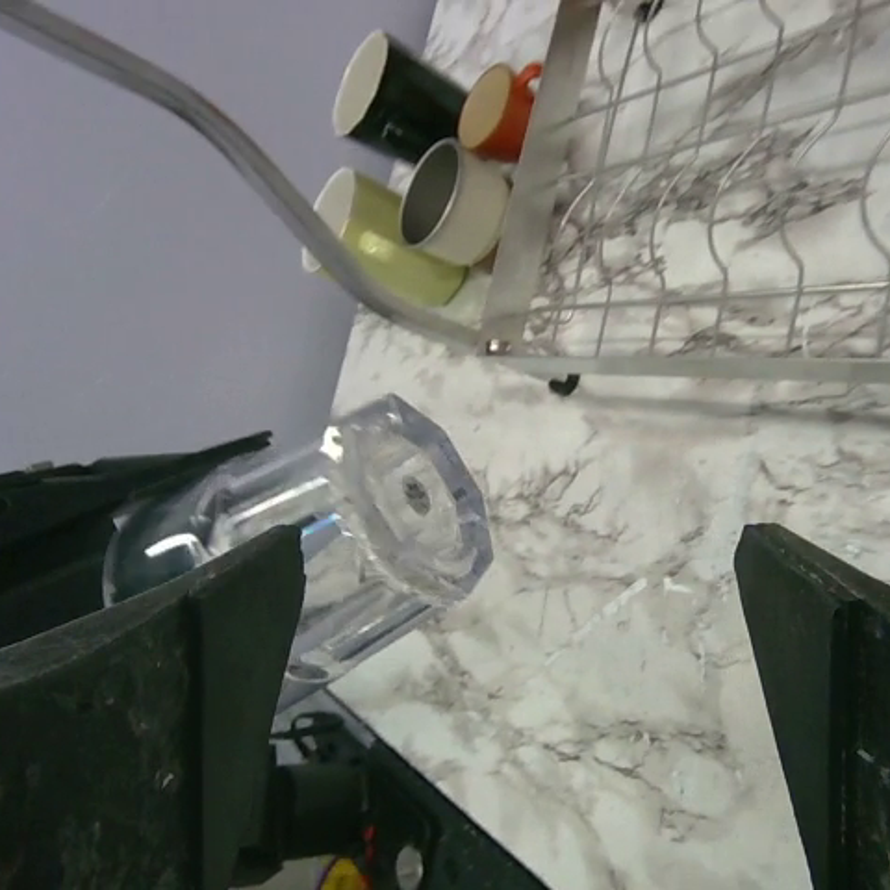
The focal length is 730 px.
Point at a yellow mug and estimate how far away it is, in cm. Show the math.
Position in the image: (358, 208)
Opposite edges: (330, 179), (446, 302)
Size in the image = sqrt((446 - 330)^2 + (302 - 179)^2) = 169 px
Real size: about 12.6 cm
Distance from the camera = focal length * real size / size in the image = 730 * 12.6 / 169 = 54.4 cm
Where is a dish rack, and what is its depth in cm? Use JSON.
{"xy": [770, 190], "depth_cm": 37.9}
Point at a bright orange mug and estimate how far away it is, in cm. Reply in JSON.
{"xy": [495, 115], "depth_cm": 50.5}
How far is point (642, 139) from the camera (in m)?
0.465
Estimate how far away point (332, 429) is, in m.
0.202
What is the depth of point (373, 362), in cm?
69.5
